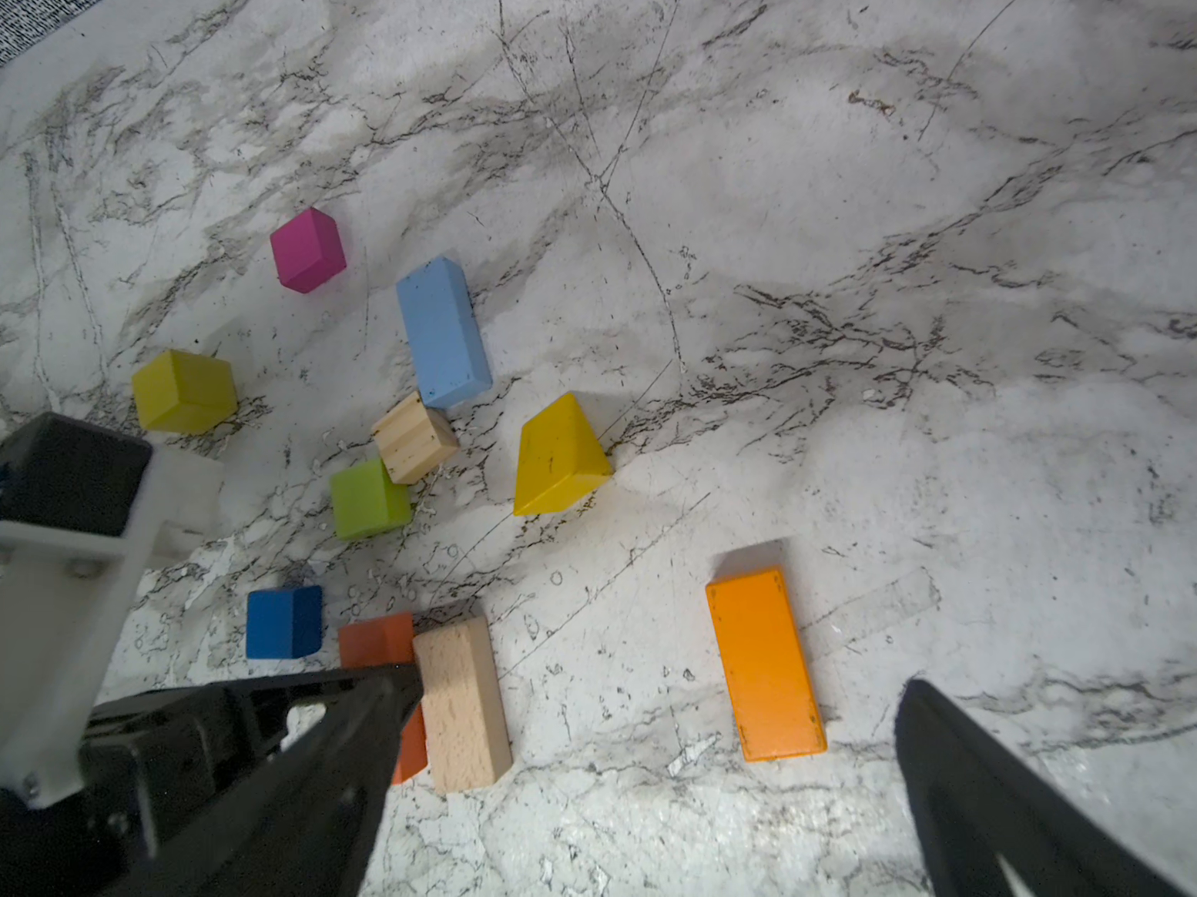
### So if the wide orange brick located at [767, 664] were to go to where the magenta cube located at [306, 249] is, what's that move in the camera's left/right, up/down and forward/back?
left: 21.7 centimetres, up: 16.3 centimetres, forward: 8.3 centimetres

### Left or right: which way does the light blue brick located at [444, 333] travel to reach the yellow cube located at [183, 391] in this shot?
left

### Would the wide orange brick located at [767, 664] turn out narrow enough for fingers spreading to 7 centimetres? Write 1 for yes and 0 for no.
1

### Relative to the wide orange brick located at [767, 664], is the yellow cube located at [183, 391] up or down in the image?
up

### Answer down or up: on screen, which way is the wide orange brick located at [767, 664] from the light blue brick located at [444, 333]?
down

